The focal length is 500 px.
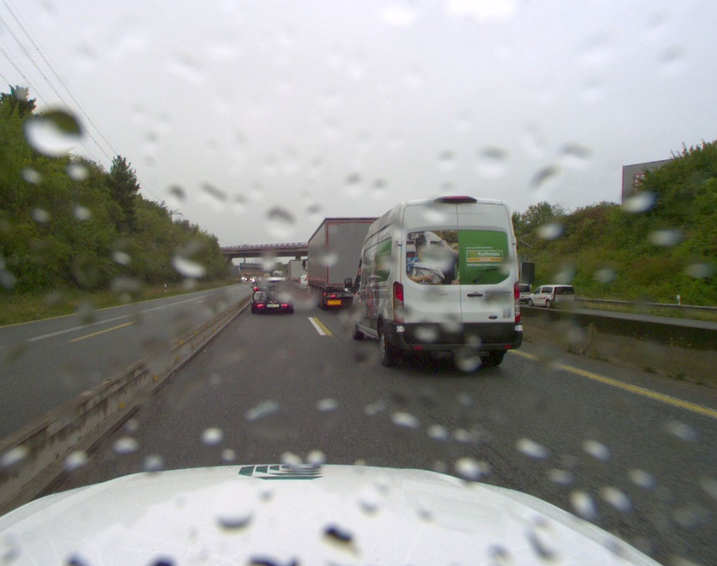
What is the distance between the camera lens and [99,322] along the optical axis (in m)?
16.5

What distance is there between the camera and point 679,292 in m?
38.6

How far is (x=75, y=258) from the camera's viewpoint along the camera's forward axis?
27.3 meters

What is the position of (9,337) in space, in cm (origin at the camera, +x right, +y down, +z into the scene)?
(-388, 60, 499)

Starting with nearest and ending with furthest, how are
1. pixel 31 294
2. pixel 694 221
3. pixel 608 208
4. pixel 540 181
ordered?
pixel 540 181 → pixel 31 294 → pixel 694 221 → pixel 608 208

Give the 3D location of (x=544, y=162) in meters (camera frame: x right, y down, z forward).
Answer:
(6.11, -4.07, 18.46)

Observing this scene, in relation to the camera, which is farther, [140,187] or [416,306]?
[140,187]

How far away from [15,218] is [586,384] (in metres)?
27.4

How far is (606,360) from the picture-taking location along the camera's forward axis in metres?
9.93

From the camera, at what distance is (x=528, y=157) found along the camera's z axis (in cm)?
1854

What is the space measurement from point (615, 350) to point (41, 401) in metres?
9.41

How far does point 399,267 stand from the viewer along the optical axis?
7.88 meters

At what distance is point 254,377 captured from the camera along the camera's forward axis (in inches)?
294

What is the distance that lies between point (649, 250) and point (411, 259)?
49.0 m

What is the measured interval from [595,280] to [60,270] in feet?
143

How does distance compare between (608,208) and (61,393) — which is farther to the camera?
(608,208)

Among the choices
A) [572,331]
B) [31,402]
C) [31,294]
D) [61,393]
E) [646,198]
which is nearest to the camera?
[31,402]

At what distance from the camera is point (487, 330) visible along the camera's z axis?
7.40 meters

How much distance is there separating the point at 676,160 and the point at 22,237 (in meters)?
56.2

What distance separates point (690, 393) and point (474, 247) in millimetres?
3220

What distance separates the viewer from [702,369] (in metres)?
8.08

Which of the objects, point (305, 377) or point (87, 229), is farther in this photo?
point (87, 229)

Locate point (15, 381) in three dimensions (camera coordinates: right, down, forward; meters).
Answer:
(-3.88, 1.10, 5.09)
